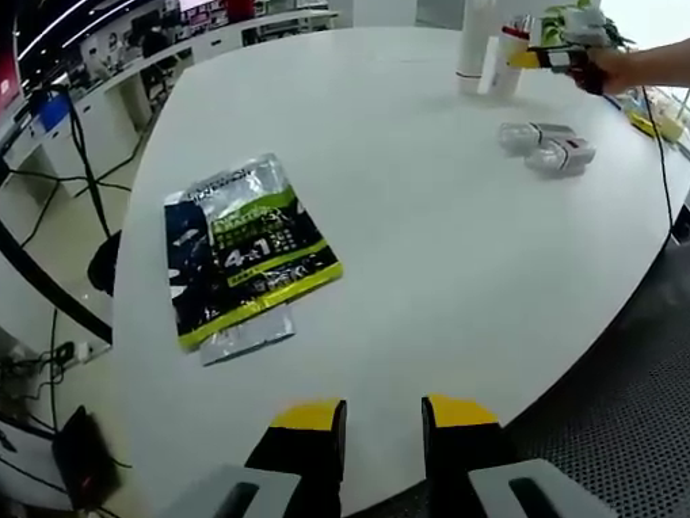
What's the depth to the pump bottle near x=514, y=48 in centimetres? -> 28.3 cm
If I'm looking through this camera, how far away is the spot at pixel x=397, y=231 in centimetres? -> 20.0 cm
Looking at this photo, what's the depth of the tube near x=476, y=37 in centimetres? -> 28.3 cm
